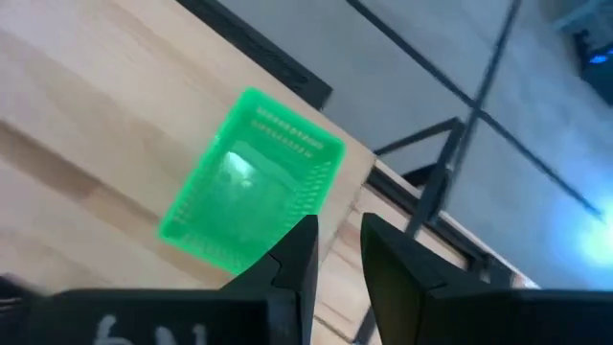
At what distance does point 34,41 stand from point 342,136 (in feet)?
1.07

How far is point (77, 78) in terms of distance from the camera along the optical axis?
0.976 ft

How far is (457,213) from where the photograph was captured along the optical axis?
1685mm

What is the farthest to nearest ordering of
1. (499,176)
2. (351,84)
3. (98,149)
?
(499,176) → (351,84) → (98,149)

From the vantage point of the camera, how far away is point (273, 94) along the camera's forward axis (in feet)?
1.22

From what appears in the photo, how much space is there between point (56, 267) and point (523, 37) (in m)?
3.14

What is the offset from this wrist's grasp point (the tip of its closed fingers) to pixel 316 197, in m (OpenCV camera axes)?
(-0.005, 0.005, 0.199)

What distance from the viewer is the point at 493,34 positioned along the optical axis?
90.16 inches

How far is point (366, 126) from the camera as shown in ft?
5.20

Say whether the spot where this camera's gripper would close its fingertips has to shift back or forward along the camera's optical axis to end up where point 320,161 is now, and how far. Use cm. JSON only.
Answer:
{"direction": "forward", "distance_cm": 22.6}

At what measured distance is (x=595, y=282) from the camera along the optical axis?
2024 mm

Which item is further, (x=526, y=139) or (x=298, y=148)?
(x=526, y=139)

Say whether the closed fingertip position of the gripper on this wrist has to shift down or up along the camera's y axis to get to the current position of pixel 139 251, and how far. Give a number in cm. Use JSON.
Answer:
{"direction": "down", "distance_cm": 6.4}

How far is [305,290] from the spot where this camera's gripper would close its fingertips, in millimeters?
45

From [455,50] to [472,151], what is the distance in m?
0.71

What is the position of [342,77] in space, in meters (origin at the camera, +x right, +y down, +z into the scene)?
(0.164, -0.499, 1.607)

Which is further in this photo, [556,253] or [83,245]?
[556,253]

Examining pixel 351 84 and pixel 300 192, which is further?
pixel 351 84

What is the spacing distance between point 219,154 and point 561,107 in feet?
9.88

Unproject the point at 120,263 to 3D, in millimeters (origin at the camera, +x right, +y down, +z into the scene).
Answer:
(-196, 92, 317)

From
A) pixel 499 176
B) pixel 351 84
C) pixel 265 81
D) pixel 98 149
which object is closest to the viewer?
pixel 98 149

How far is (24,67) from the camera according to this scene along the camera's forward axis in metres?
0.28

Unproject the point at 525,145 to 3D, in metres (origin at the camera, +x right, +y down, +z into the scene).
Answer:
(1.466, -0.195, 2.106)

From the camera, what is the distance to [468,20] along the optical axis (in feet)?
7.25

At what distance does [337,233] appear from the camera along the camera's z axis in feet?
1.40

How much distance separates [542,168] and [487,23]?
113.2 centimetres

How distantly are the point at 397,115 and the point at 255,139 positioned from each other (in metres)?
1.48
